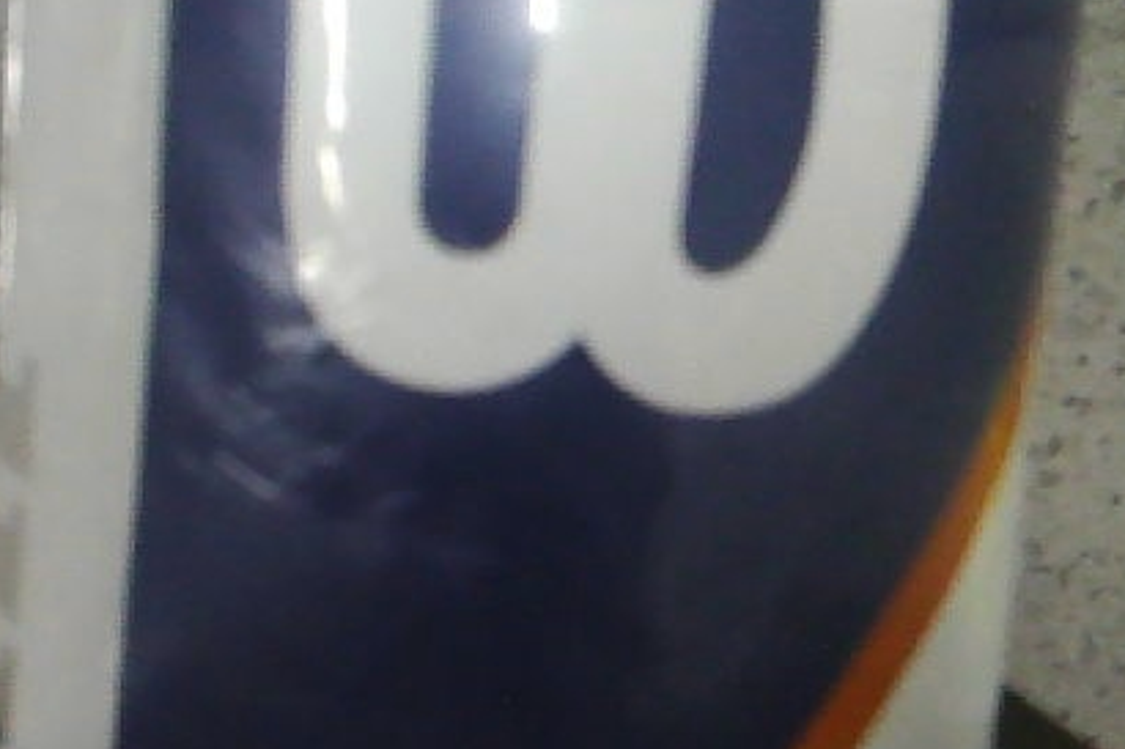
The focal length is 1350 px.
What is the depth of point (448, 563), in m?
0.07
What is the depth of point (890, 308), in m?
0.07
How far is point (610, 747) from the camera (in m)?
0.07
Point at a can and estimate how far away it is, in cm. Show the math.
Location: (536, 97)
Edges: (1, 334), (1021, 381)
Size in the image = √((1021 - 1)² + (381 - 334)²) = 1021 px
Physical size ≈ 5.3 cm
Distance from the camera = focal length · physical size / size in the image = 1350 · 5.3 / 1021 = 7.0 cm
